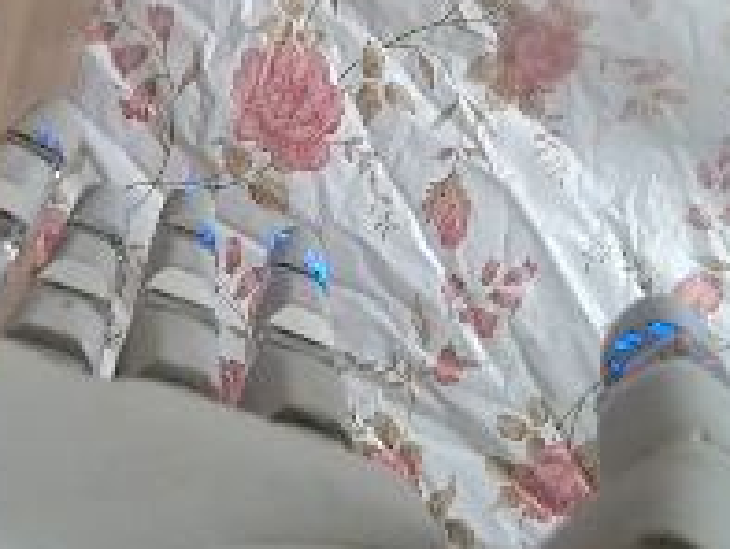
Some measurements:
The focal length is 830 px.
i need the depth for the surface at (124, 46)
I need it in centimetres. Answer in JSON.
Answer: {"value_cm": 51.9}
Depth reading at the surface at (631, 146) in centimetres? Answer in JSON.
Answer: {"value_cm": 59.4}
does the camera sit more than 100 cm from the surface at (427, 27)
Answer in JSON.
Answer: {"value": false}
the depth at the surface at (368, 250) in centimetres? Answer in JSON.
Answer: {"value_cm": 56.3}
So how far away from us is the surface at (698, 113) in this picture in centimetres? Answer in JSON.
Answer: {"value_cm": 59.5}
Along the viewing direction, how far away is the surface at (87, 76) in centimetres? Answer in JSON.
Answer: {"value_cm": 51.7}
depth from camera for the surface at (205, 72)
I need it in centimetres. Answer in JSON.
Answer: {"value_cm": 53.1}
